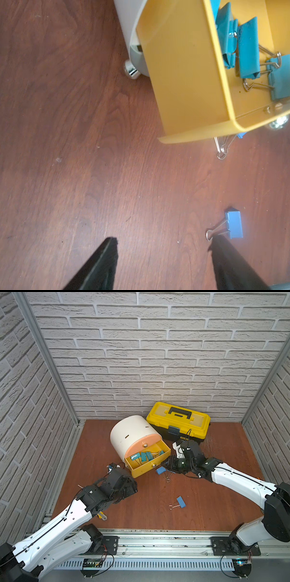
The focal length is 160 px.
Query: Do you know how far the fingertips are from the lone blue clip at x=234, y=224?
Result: My estimate: 274 mm.
